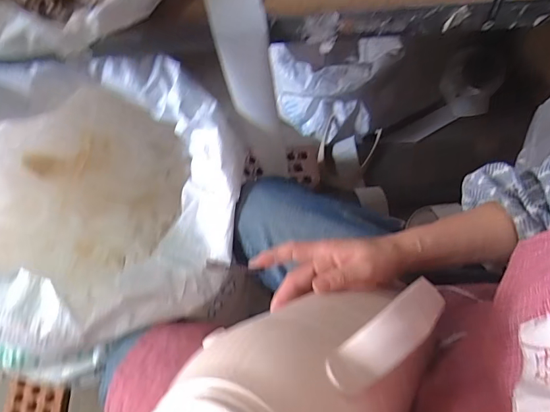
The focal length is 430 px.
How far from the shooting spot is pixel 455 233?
1.332 feet

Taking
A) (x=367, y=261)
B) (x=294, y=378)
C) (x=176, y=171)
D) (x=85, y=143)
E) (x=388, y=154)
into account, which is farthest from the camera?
(x=388, y=154)

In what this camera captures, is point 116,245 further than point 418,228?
Yes

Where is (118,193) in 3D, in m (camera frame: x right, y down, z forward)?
(-0.235, -0.018, 0.647)

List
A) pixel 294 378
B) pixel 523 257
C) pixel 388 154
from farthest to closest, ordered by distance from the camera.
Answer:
pixel 388 154 → pixel 523 257 → pixel 294 378

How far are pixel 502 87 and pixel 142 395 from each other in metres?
1.25

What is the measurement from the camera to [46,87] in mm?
516

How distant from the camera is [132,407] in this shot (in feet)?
1.42

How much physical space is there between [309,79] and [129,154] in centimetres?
54.0

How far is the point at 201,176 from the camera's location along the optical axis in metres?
0.56

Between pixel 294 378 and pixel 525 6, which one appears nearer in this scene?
pixel 294 378

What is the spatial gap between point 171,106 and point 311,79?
55.8 cm

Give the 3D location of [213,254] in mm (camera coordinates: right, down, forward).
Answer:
(-78, 62, 549)

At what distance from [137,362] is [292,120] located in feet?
2.87

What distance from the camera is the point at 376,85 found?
3.284 ft

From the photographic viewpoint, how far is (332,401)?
211mm

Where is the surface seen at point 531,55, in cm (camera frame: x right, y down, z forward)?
(70.9, -41.6, 117.3)

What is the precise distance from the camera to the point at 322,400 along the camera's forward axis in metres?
0.21

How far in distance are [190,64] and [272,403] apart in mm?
443

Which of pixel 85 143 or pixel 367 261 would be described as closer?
pixel 367 261

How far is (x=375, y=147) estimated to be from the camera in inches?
42.47

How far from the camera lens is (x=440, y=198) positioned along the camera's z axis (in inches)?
39.29

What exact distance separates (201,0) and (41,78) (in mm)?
211
